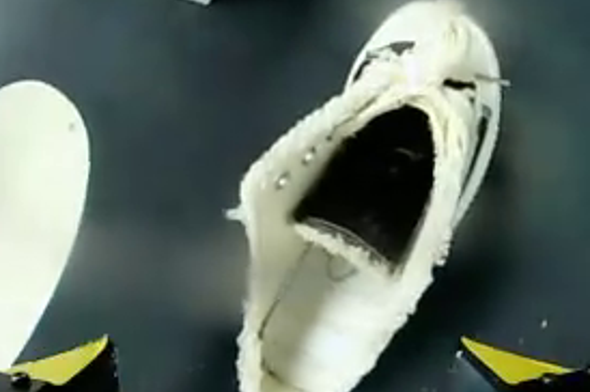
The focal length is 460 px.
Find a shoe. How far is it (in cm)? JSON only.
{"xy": [356, 201], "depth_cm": 23.1}
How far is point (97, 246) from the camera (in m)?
0.309
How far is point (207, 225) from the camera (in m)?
0.298
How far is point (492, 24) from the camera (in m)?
0.291
